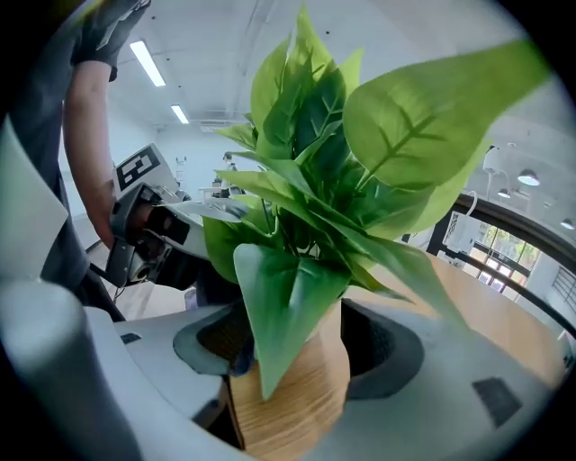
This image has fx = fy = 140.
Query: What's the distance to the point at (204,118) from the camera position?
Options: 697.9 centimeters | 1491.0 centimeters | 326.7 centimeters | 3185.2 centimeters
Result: 326.7 centimeters
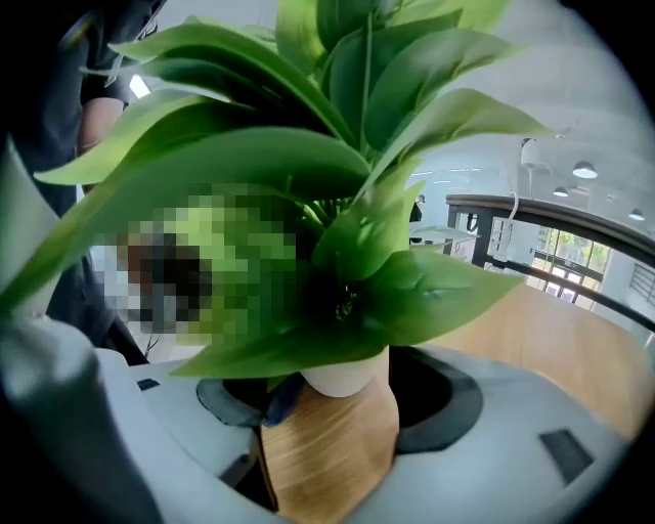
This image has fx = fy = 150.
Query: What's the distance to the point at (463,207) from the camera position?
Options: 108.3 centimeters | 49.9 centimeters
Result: 49.9 centimeters
